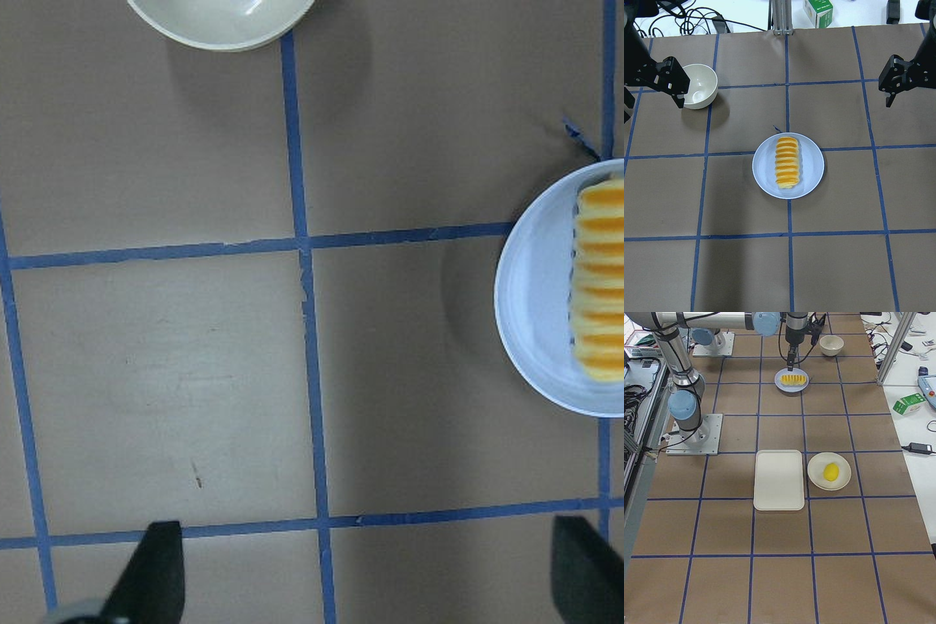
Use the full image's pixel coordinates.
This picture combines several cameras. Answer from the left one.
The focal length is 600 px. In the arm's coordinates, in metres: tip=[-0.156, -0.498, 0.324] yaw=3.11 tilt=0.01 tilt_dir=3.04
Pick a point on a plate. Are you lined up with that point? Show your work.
Plate: pixel (535, 299)
Where the gripper would land: (329, 338)
Error right in the picture ≈ 0.166 m
Error up in the picture ≈ 0.027 m
Picture right, in the arm's axes = (cos(yaw), sin(yaw)) = (cos(3.11), sin(3.11)) = (-1.000, 0.032)
Picture up, in the arm's axes = (-sin(yaw), cos(yaw)) = (-0.032, -1.000)
Move = error right × picture right + error up × picture up = 0.166 × (-1.000, 0.032) + 0.027 × (-0.032, -1.000) = (-0.167, -0.022) m
Goal = tip + move = (-0.156, -0.498) + (-0.167, -0.022) = (-0.323, -0.520) m
Distance to move = √((-0.167)² + (-0.022)²) = 0.168 m
Lined up (within 0.02 m)? 0.168 ≥ 0.02, so no
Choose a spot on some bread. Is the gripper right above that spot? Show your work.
Bread: pixel (619, 299)
Where the gripper would land: (329, 338)
Error right in the picture ≈ 0.213 m
Error up in the picture ≈ 0.030 m
Picture right, in the arm's axes = (cos(yaw), sin(yaw)) = (cos(3.11), sin(3.11)) = (-1.000, 0.032)
Picture up, in the arm's axes = (-sin(yaw), cos(yaw)) = (-0.032, -1.000)
Move = error right × picture right + error up × picture up = 0.213 × (-1.000, 0.032) + 0.030 × (-0.032, -1.000) = (-0.214, -0.023) m
Goal = tip + move = (-0.156, -0.498) + (-0.214, -0.023) = (-0.370, -0.521) m
Distance to move = √((-0.214)² + (-0.023)²) = 0.215 m
Lined up (within 0.02 m)? 0.215 ≥ 0.02, so no
